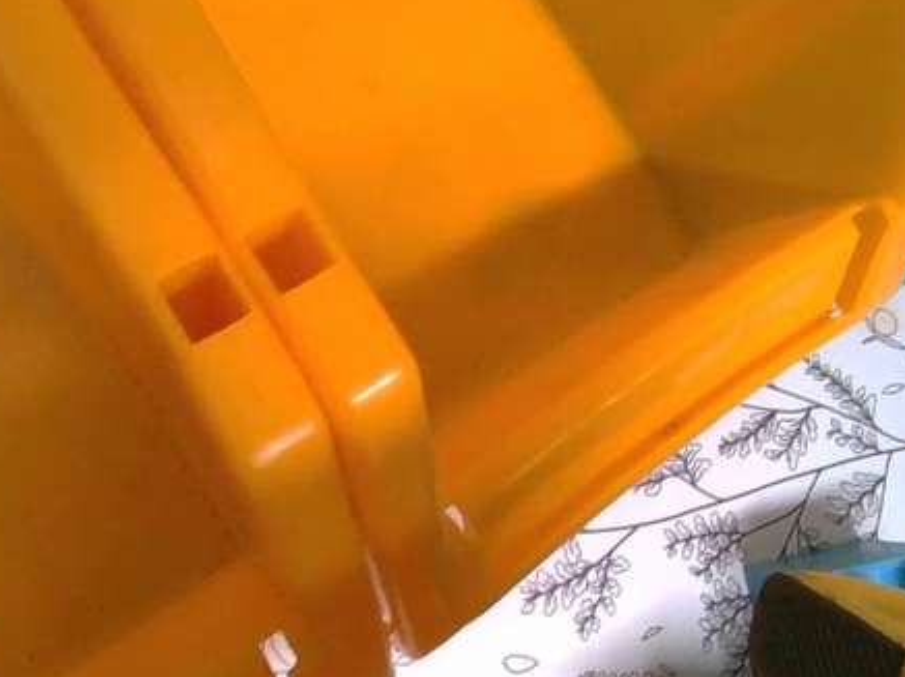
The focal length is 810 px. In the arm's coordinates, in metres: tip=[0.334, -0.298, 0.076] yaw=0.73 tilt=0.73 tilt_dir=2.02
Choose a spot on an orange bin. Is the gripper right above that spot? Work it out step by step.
Orange bin: at (218, 226)
Spot straight below the gripper: (348, 611)
Offset right in the picture ≈ -0.019 m
Offset up in the picture ≈ 0.039 m
Picture right, in the arm's axes = (cos(yaw), sin(yaw)) = (cos(0.73), sin(0.73)) = (0.745, 0.667)
Picture up, in the arm's axes = (-sin(yaw), cos(yaw)) = (-0.667, 0.745)
Move = offset right · picture right + offset up · picture up = -0.019 · (0.745, 0.667) + 0.039 · (-0.667, 0.745) = (-0.040, 0.016) m
New position = tip + move = (0.334, -0.298) + (-0.040, 0.016) = (0.294, -0.282) m
Distance to move = √((-0.040)² + 0.016²) = 0.043 m
Lined up (within 0.02 m)? 0.043 ≥ 0.02, so no
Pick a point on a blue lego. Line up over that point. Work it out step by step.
Blue lego: at (899, 566)
Spot straight below the gripper: (348, 611)
Offset right in the picture ≈ 0.120 m
Offset up in the picture ≈ 0.000 m
Picture right, in the arm's axes = (cos(yaw), sin(yaw)) = (cos(0.73), sin(0.73)) = (0.745, 0.667)
Picture up, in the arm's axes = (-sin(yaw), cos(yaw)) = (-0.667, 0.745)
Move = offset right · picture right + offset up · picture up = 0.120 · (0.745, 0.667) + 0.000 · (-0.667, 0.745) = (0.089, 0.080) m
New position = tip + move = (0.334, -0.298) + (0.089, 0.080) = (0.423, -0.218) m
Distance to move = √(0.089² + 0.080²) = 0.120 m
Lined up already (within 0.02 m)? 0.120 ≥ 0.02, so no
